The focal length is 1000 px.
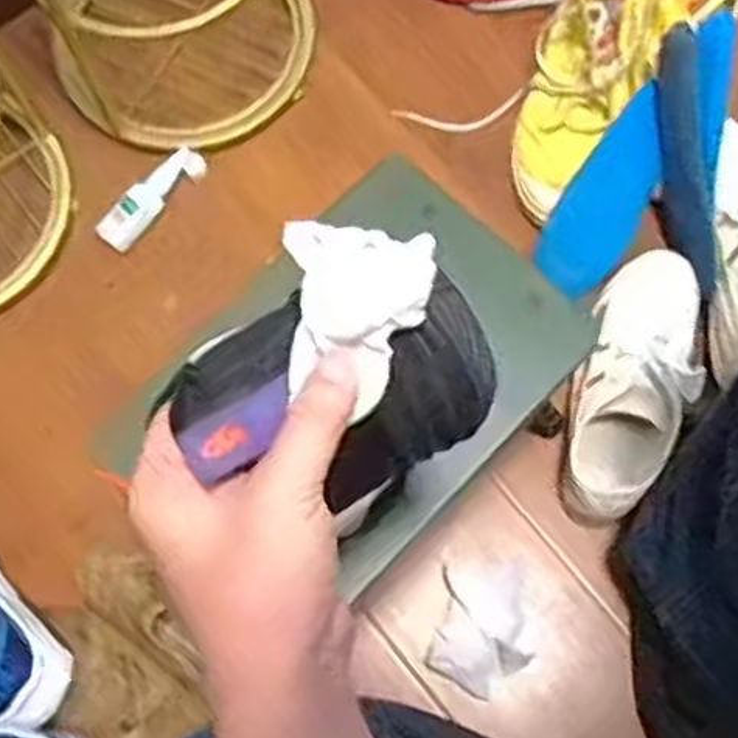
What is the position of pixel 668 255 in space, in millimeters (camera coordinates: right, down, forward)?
(278, -104, 917)

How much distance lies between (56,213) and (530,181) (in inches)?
17.89

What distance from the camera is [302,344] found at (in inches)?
15.24

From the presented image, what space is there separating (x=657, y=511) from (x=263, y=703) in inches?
19.10

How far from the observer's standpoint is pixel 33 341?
3.111ft

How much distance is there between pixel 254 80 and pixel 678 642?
0.675 m

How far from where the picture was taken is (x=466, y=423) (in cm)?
40.4

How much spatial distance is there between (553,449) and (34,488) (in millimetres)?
479

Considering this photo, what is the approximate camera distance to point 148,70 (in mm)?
1027

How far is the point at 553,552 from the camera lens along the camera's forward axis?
87.8cm

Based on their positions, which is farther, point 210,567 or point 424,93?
point 424,93

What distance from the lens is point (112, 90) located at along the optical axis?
1.019m

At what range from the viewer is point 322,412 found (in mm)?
375

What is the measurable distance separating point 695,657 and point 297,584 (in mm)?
495

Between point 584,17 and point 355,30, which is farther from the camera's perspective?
point 355,30

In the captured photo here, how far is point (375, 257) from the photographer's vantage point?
37.6 centimetres

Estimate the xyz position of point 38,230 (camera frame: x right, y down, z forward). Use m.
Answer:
(-0.312, -0.130, 0.968)

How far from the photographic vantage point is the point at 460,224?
2.332ft

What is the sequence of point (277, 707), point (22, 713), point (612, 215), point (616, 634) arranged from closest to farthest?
point (277, 707) → point (22, 713) → point (616, 634) → point (612, 215)

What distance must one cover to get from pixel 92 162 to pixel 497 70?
40.7cm

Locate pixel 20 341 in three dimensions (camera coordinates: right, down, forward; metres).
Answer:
(-0.323, -0.025, 0.949)

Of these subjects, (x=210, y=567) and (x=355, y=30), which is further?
(x=355, y=30)

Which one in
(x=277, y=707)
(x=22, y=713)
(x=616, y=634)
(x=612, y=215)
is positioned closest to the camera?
(x=277, y=707)
